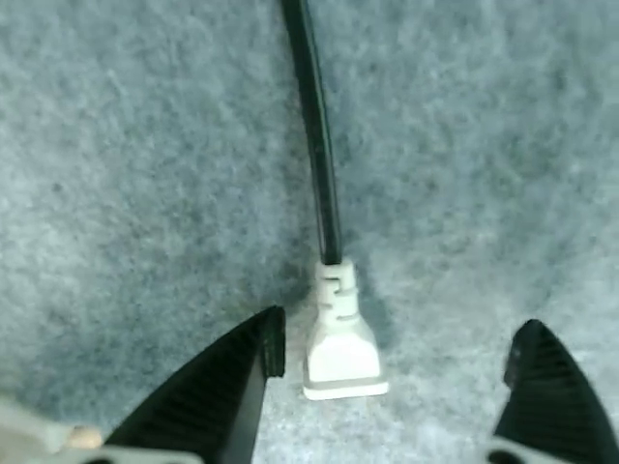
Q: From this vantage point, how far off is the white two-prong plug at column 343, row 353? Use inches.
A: around 4.6 inches
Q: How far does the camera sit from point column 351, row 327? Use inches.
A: around 4.5 inches
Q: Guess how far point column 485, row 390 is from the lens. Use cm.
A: around 13.3 centimeters
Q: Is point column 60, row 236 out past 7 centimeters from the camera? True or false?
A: true
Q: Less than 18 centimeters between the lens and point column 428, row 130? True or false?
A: true
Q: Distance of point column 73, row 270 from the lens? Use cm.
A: around 11.6 centimeters
